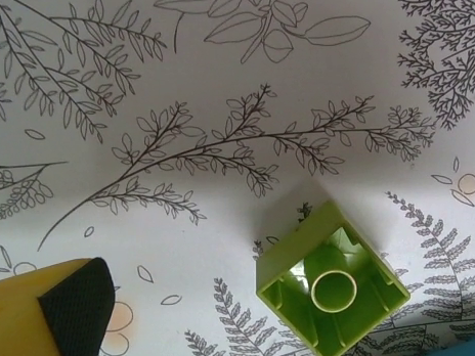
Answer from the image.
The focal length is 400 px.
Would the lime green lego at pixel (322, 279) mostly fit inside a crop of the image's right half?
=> yes
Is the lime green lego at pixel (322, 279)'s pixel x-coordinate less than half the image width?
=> no
